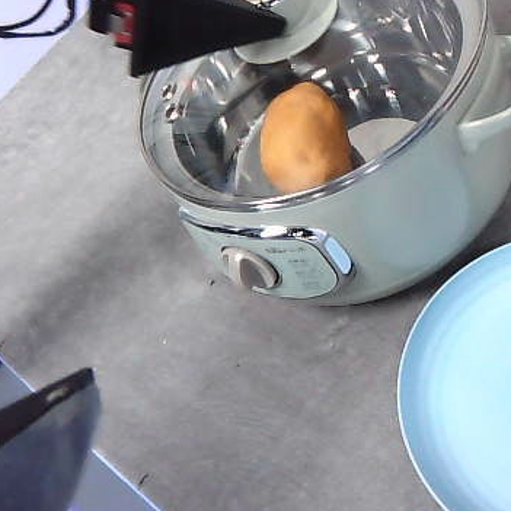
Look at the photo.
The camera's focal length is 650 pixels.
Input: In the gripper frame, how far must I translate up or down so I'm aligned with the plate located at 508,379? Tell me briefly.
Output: Shift 14.1 cm down.
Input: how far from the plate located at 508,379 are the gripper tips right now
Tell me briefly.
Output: Looks like 29.4 cm.
